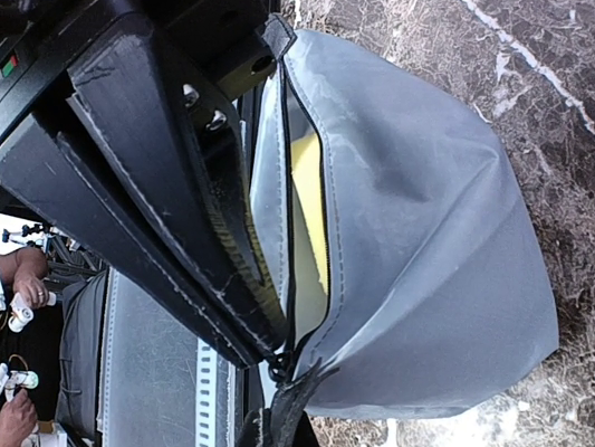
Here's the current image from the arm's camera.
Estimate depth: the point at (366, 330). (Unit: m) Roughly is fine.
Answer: Roughly 0.09 m from the viewpoint.
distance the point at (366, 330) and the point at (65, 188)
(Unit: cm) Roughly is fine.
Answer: 7 cm or so.
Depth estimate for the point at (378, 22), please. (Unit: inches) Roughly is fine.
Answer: About 11 in.
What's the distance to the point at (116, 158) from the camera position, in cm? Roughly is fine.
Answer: About 7 cm from the camera.
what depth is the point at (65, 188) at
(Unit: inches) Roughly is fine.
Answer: About 3 in.
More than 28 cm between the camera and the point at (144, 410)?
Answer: yes
